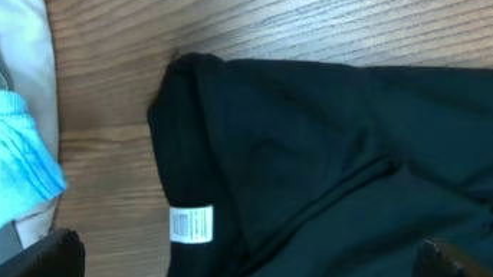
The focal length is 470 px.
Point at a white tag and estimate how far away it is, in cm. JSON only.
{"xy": [190, 220], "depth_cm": 34.6}
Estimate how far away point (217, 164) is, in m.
0.342
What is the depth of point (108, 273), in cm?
35.7
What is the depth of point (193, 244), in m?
0.347
